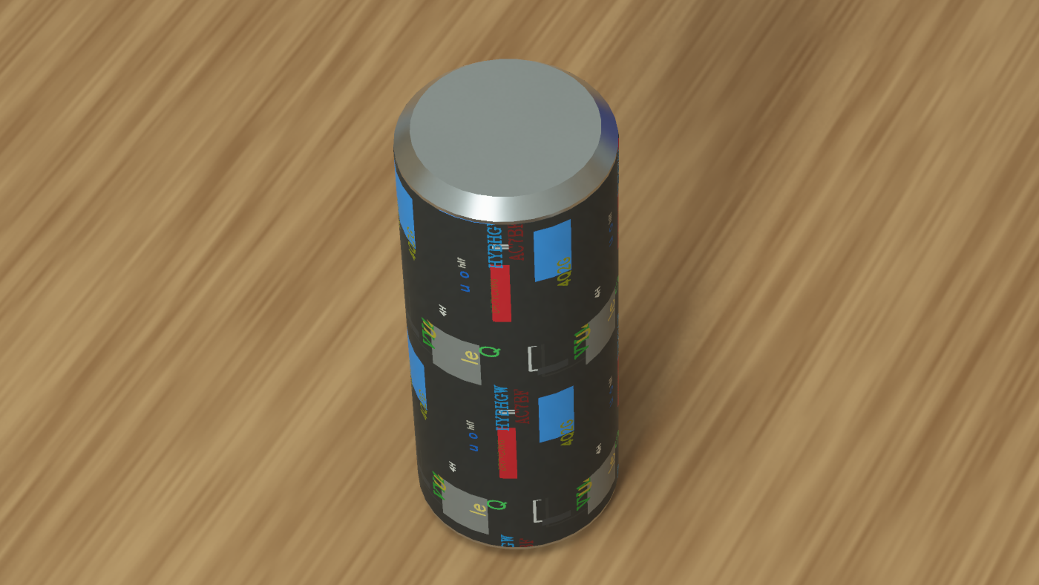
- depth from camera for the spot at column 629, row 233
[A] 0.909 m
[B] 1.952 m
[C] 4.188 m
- [A] 0.909 m
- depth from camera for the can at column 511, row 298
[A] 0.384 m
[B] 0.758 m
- [B] 0.758 m
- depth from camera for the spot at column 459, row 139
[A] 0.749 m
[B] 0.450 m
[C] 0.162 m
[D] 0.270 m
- [A] 0.749 m
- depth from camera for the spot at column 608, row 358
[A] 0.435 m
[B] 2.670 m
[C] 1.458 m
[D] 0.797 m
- [D] 0.797 m
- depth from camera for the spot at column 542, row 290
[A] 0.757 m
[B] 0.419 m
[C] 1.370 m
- [A] 0.757 m
